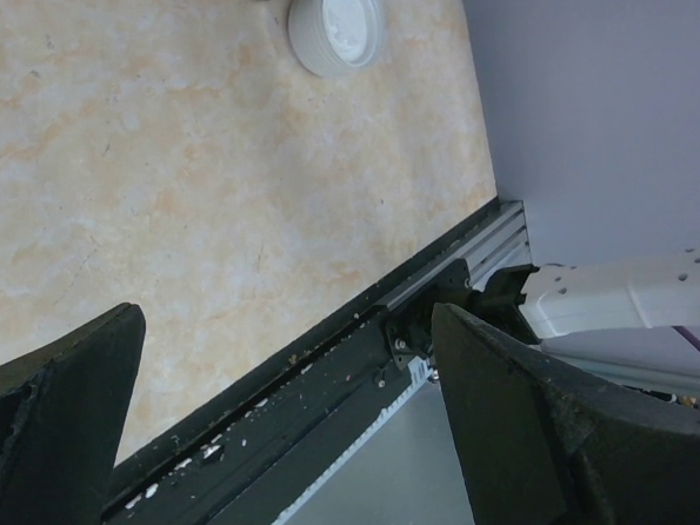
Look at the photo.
measured fingertip distance to the white sip lid (inches) = 16.7
